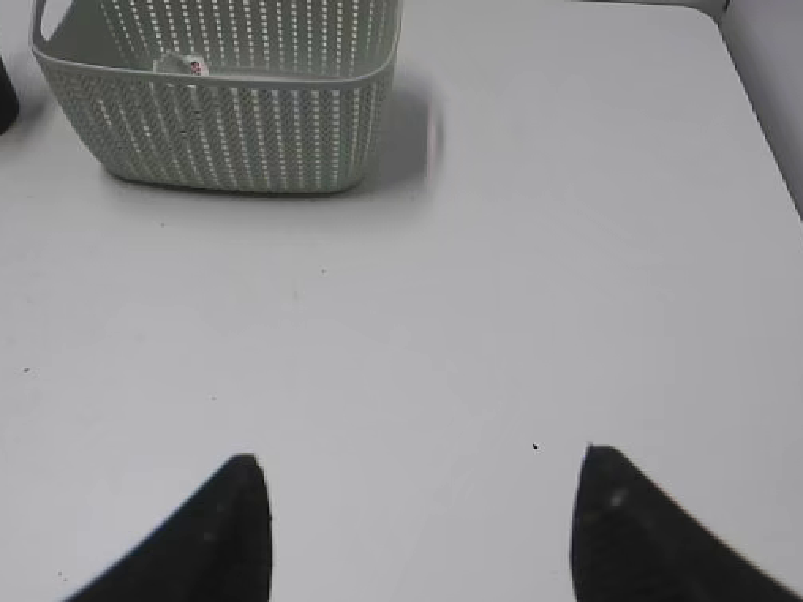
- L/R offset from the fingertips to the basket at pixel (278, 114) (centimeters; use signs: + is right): -8
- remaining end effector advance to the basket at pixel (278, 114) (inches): 14
